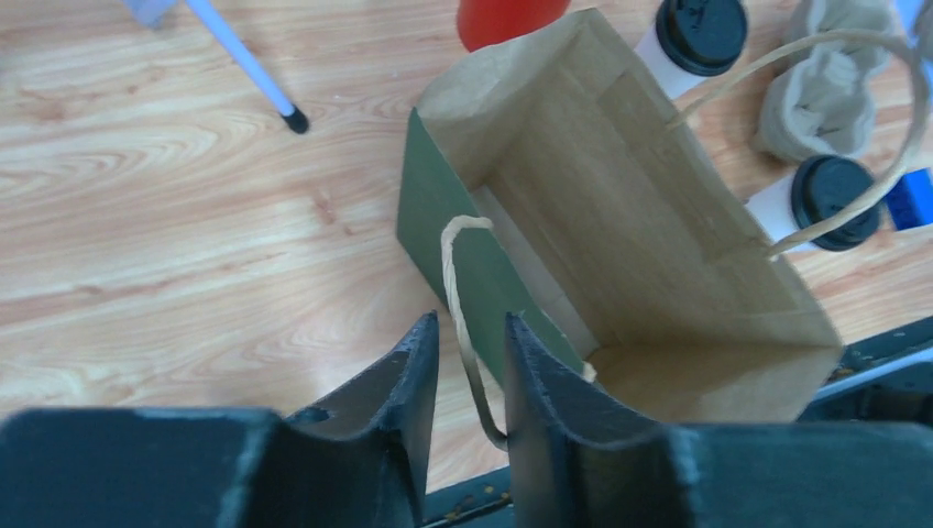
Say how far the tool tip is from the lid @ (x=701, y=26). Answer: My estimate: 42 cm.
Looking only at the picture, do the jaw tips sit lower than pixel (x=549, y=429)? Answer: No.
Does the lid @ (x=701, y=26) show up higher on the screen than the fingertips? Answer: Yes.
